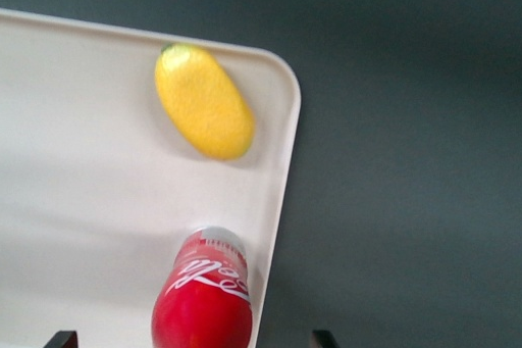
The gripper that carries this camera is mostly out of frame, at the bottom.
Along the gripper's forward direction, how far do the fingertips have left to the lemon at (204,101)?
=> Roughly 100 mm.
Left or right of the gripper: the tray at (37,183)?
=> Left.
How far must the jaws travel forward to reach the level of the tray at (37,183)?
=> Roughly 150 mm.
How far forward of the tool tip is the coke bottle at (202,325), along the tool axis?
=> Roughly 13 mm.
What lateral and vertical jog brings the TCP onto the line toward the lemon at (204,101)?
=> Right by 3 mm / up by 103 mm.
